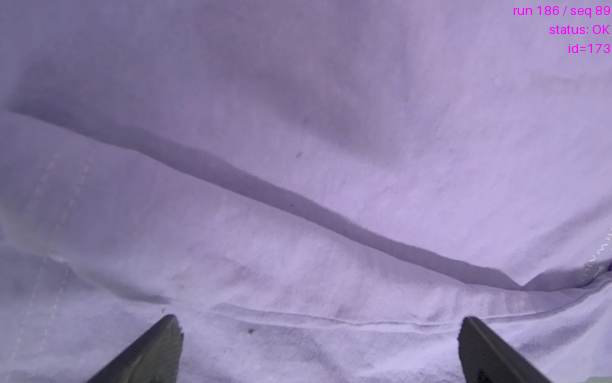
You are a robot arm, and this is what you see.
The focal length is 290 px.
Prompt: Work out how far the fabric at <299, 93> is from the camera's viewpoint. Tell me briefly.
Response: From the lens, the fabric at <299, 93> is about 4.0 inches away.

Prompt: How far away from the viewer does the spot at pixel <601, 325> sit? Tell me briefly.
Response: In this image, the depth of the spot at pixel <601, 325> is roughly 10.7 inches.

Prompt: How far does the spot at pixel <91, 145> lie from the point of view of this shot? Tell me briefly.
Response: The spot at pixel <91, 145> lies at roughly 3.4 inches from the camera.

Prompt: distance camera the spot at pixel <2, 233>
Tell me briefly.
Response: The spot at pixel <2, 233> lies at roughly 3.5 inches from the camera.

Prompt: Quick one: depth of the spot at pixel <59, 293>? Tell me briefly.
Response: The estimated depth of the spot at pixel <59, 293> from the camera is 4.1 inches.

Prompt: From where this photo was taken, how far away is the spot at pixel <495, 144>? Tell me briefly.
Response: In camera coordinates, the spot at pixel <495, 144> has a depth of 5.6 inches.

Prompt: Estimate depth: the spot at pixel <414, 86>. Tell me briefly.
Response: Relative to the camera, the spot at pixel <414, 86> sits at a depth of 4.5 inches.

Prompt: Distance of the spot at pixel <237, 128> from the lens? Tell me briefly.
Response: From where the picture was taken, the spot at pixel <237, 128> is about 3.9 inches away.

